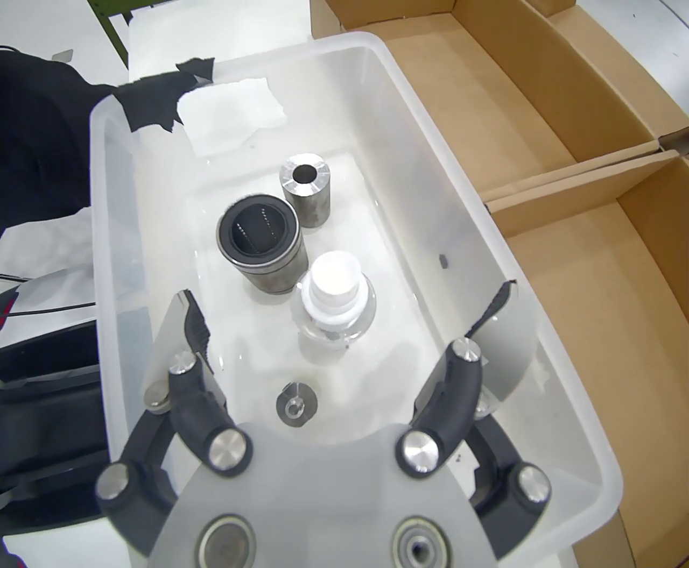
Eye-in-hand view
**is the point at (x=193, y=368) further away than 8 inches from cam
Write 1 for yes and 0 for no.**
0

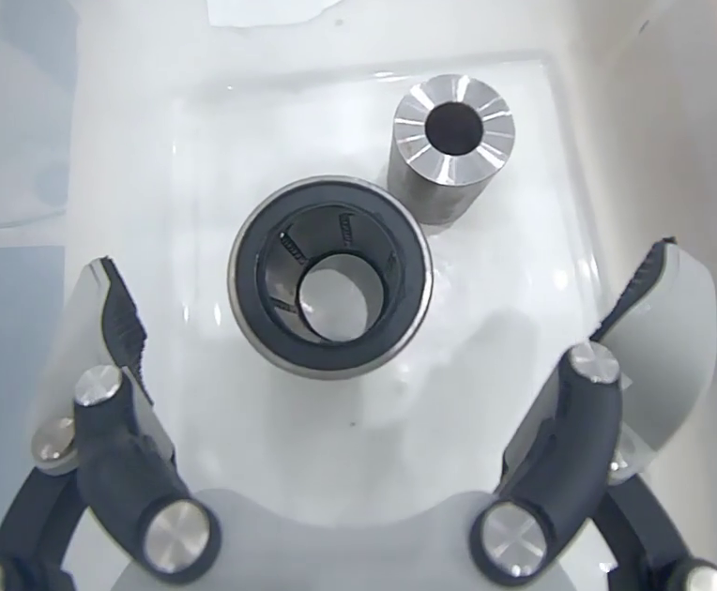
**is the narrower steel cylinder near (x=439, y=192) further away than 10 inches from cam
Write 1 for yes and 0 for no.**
0

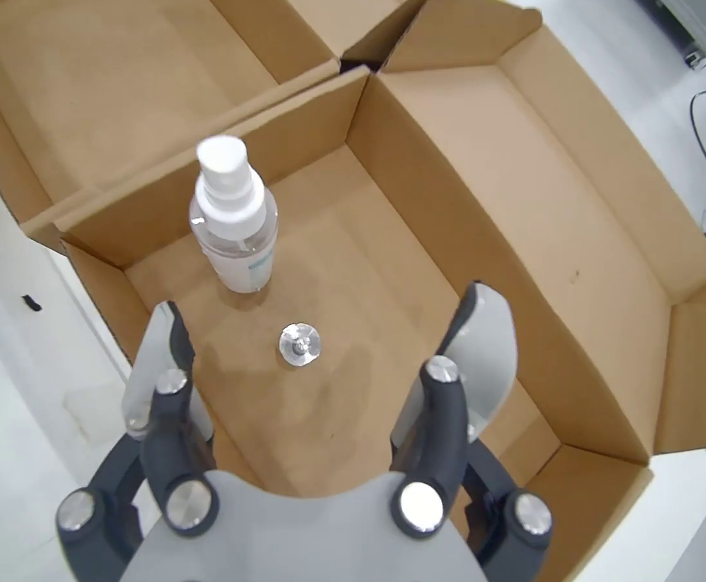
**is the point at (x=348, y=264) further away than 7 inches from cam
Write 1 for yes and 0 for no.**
1

